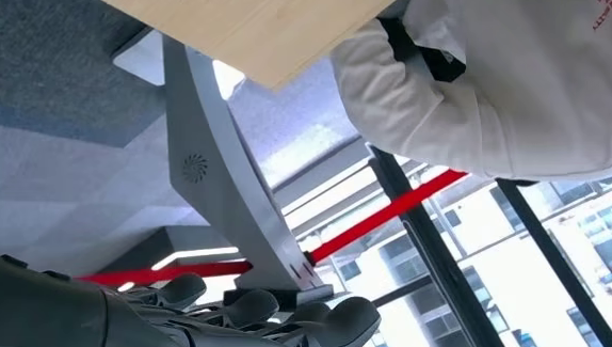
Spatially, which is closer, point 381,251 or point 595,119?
point 595,119

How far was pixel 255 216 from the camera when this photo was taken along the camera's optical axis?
1307mm

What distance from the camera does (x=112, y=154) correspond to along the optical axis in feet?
6.925

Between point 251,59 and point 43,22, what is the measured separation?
3.368ft

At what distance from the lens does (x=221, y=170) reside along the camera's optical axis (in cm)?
133.6

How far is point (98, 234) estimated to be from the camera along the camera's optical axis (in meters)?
2.924

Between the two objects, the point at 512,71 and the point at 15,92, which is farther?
the point at 15,92

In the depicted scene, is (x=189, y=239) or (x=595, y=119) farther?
(x=189, y=239)

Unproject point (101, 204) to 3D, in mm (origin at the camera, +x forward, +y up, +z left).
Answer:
(2530, -178, 1182)

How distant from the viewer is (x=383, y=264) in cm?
372.2

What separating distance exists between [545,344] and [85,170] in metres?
2.904

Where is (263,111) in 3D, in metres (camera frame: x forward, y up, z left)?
(2.416, 0.321, 0.227)

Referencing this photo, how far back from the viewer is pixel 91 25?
53.95 inches

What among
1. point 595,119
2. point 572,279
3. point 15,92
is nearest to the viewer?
point 595,119

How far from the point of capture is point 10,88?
57.11 inches

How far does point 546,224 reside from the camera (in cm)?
308.0

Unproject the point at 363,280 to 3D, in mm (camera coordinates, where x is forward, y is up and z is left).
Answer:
(3787, -874, -454)

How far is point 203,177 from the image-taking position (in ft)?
4.439

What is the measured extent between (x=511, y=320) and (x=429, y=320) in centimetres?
57.6

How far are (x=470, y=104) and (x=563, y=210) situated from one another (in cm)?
265.0

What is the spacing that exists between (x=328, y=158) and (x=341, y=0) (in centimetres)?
299.4

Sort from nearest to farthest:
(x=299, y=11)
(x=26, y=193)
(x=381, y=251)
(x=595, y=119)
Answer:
(x=299, y=11) < (x=595, y=119) < (x=26, y=193) < (x=381, y=251)

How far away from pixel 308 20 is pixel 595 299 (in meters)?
3.042
